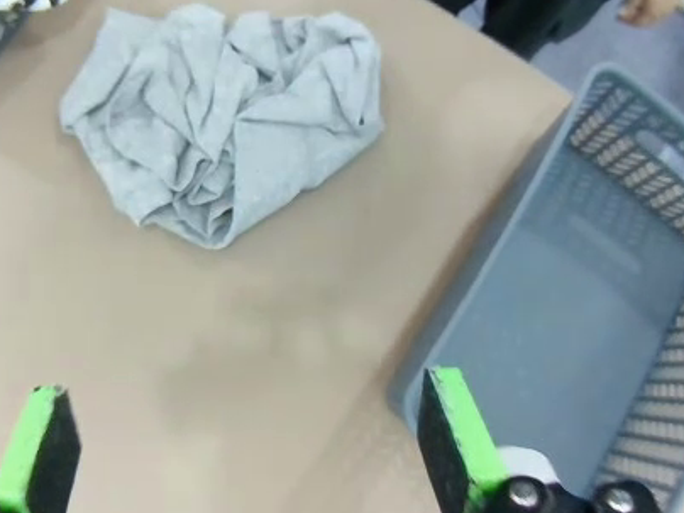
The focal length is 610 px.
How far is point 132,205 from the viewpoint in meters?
0.434

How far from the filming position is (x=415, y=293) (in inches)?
19.64

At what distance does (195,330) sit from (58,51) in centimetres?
28.4

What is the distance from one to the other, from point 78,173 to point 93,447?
0.228 m

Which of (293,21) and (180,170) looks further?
(293,21)

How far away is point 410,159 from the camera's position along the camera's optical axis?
0.516 metres

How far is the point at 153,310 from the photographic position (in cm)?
47.3

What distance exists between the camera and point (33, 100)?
48.9 centimetres

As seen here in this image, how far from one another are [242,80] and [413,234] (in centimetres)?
18.5

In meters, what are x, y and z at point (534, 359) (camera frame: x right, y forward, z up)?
(0.162, 0.499, -0.086)

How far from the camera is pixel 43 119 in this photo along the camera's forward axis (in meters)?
0.487

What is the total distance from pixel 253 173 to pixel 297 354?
14.5 cm

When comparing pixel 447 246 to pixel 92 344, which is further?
pixel 447 246

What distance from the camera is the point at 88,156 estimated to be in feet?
1.596

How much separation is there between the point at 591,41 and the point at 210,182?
4.866ft

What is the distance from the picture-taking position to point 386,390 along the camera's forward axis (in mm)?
482

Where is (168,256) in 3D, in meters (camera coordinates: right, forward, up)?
(-0.138, 0.481, 0.000)

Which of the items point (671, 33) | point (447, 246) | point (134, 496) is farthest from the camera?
point (671, 33)

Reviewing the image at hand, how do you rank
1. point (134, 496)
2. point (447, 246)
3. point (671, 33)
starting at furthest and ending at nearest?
point (671, 33) > point (447, 246) > point (134, 496)

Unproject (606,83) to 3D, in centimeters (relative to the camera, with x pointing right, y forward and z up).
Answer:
(20.3, 42.7, 12.7)

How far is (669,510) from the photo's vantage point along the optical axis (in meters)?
0.370

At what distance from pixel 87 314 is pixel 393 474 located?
10.92 inches

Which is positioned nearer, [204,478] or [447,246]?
[204,478]
